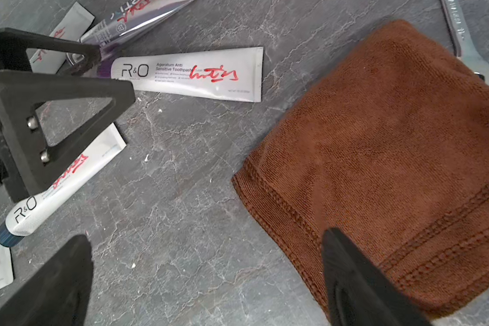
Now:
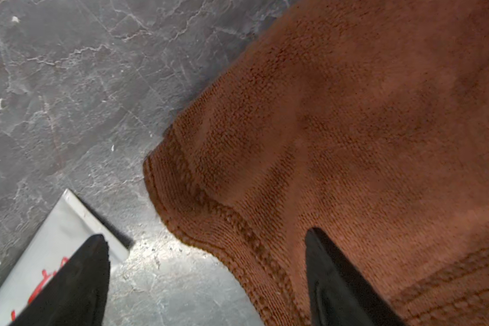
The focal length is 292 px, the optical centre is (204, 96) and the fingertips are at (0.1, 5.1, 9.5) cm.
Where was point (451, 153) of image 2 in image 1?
[399, 158]
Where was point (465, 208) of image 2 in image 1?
[420, 193]
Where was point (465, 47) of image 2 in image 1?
[396, 103]
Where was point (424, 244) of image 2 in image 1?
[401, 218]
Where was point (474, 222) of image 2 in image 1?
[429, 203]
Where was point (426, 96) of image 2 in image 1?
[381, 129]
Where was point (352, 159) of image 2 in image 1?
[347, 167]
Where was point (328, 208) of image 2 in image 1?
[339, 198]
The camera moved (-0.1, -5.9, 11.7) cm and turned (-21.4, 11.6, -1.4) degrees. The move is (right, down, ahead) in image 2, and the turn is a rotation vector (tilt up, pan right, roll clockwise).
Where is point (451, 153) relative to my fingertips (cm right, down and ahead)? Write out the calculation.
In image 1: (399, 158)
Lens distortion: small
Without the rotation = (399, 158) rotated by (21.4, -11.6, 1.4) degrees = (321, 50)
Disparity in x = 321 - 451 = -130 px
Pixels from centre = 321 - 204 = 117 px
Depth = (focal length × move right - pixels from centre × move ahead) / disparity = (292 × (-0.1) - 117 × 11.7) / (-130) = (-29.2 - 1368.9) / (-130) = -1398.1 / (-130) = 10.8 cm
Right of the camera = (x - centre x) × depth / focal length = (451 - 204) × 10.8 / 292 = 9.1 cm
Down from the camera = (y - centre y) × depth / focal length = (153 - 96) × 10.8 / 292 = 2.1 cm
From the fingertips = (right, down, depth) - fingertips = (9.1, 2.1, 10.8) - (0.1, 5.1, 9.5) = (9.0, -3.0, 1.3) cm
Between the fingers? no
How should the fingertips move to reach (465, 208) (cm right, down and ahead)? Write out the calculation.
In image 1: (420, 193)
Lens distortion: small
Without the rotation = (420, 193) rotated by (21.4, -11.6, 1.4) degrees = (331, 80)
Disparity in x = 331 - 465 = -134 px
Pixels from centre = 331 - 204 = 127 px
Depth = (focal length × move right - pixels from centre × move ahead) / disparity = (292 × (-0.1) - 127 × 11.7) / (-134) = (-29.2 - 1485.9) / (-134) = -1515.1 / (-134) = 11.3 cm
Right of the camera ≈ 10.1 cm
Down from the camera ≈ 4.1 cm
From the fingertips = (right, down, depth) - fingertips = (10.1, 4.1, 11.3) - (0.1, 5.1, 9.5) = (10.0, -1.0, 1.8) cm
Between the fingers? no
